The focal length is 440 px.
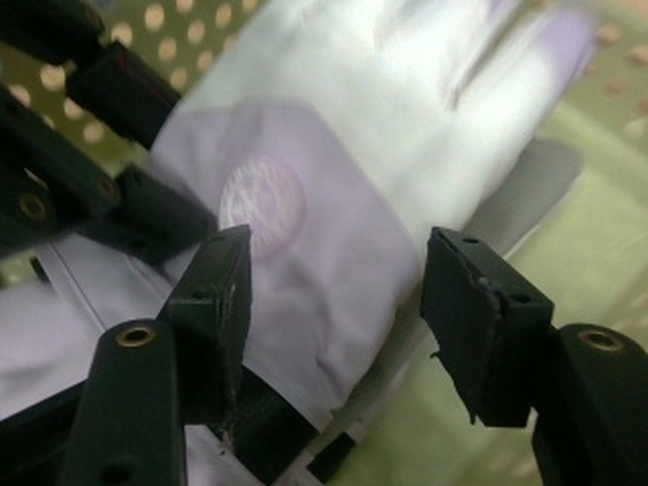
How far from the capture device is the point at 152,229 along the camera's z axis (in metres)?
0.099

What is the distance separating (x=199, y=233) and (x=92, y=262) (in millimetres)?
27

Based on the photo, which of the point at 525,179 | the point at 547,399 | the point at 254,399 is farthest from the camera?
the point at 525,179

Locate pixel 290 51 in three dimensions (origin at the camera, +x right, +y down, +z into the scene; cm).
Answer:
(-1.0, -5.4, 12.3)

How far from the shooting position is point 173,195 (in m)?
0.107

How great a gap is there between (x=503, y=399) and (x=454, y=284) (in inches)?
0.85

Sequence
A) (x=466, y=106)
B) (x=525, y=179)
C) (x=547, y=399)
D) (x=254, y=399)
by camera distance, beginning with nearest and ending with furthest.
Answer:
(x=547, y=399)
(x=254, y=399)
(x=466, y=106)
(x=525, y=179)

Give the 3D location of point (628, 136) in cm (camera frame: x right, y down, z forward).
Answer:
(13.4, -4.7, 20.2)

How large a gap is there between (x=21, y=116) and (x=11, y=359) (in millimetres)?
66

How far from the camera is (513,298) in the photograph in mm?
72

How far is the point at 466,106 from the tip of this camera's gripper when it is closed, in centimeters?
5.6

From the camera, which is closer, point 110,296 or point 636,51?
point 110,296

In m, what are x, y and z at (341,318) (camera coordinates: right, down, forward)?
(0.004, 0.017, 0.097)

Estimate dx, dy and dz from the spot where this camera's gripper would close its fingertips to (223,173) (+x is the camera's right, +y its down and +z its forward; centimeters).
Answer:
(-2.8, -2.5, 0.4)

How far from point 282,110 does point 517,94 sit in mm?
64

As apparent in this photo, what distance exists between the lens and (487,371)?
7.3 centimetres

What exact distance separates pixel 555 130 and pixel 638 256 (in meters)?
0.065

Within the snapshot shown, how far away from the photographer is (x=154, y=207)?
9.6 centimetres

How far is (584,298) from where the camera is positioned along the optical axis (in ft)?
0.572

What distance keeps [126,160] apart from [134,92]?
71 millimetres

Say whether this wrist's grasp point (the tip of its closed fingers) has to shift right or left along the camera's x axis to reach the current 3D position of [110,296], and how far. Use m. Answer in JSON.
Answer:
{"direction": "left", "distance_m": 0.054}

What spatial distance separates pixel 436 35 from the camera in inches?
4.98

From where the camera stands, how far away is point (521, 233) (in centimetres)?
16.7

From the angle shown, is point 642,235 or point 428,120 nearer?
point 428,120

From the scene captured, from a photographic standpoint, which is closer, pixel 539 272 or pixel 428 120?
pixel 428 120

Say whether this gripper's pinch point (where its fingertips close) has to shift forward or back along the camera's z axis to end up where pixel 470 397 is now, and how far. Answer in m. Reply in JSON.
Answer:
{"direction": "back", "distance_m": 0.035}

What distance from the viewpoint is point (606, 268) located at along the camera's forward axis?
0.180 metres
